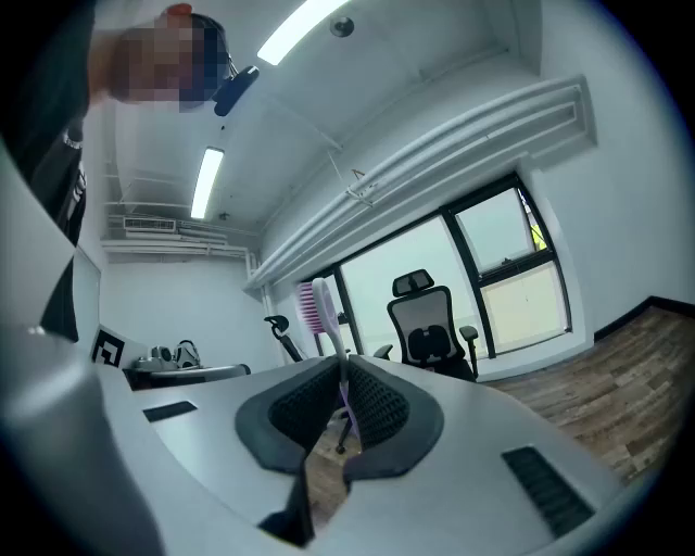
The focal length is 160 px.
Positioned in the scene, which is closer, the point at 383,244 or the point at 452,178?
the point at 452,178

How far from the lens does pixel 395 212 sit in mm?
1691

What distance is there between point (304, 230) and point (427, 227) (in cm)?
144.5

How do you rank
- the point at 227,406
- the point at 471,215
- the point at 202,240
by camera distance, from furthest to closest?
the point at 202,240 → the point at 471,215 → the point at 227,406

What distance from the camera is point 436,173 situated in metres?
1.35

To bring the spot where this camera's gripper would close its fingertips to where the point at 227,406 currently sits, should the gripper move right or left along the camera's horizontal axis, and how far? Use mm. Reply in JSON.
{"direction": "left", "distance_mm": 36}

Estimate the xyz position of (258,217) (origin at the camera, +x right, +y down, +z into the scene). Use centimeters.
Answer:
(-185.1, -122.5, 313.4)

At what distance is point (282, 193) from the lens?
107.68 inches

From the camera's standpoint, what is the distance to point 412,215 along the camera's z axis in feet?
5.46

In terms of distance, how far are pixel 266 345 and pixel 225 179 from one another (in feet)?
10.15

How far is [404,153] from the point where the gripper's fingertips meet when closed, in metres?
1.46

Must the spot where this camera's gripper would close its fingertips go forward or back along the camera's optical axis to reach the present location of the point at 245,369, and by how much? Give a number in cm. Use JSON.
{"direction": "forward", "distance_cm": 4.4}

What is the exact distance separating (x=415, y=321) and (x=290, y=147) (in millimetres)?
2636

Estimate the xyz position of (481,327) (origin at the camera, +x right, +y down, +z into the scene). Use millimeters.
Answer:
(1440, 555, 1406)

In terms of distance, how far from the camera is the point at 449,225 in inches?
61.69

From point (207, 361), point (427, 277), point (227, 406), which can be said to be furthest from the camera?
point (207, 361)

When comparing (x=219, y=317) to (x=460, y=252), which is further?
(x=219, y=317)

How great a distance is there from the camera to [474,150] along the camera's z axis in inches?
41.64

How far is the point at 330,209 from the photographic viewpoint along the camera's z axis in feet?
5.09

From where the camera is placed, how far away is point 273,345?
3090 millimetres

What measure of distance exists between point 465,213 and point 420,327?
134.7cm

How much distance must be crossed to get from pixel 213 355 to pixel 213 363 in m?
0.13

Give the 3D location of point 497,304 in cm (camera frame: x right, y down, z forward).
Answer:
(154.6, 29.9, 130.3)

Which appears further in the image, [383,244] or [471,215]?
[383,244]

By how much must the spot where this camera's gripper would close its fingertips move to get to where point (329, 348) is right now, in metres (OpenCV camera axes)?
(-0.297, 1.280, 2.733)

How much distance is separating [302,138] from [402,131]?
1.31 metres

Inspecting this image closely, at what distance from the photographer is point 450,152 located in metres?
1.07
